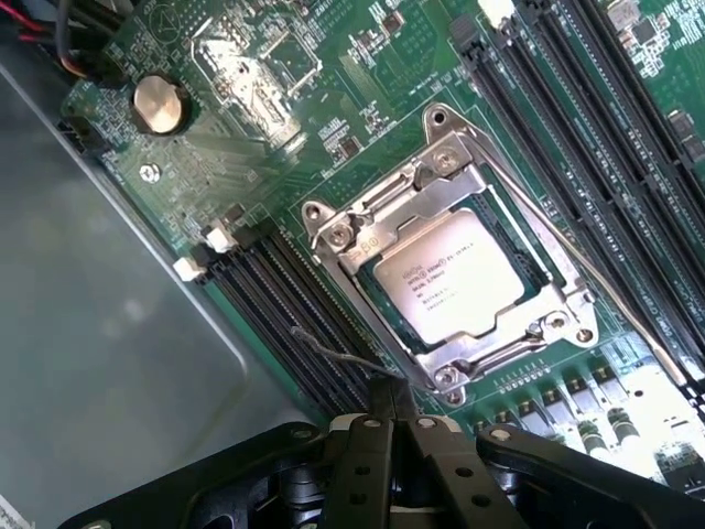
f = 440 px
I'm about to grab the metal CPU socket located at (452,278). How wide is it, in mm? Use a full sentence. A gripper closing on the metal CPU socket located at (452,278) needs an opening of about 42 millimetres.
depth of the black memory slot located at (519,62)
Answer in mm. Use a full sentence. The black memory slot located at (519,62) lies at roughly 130 millimetres from the camera.
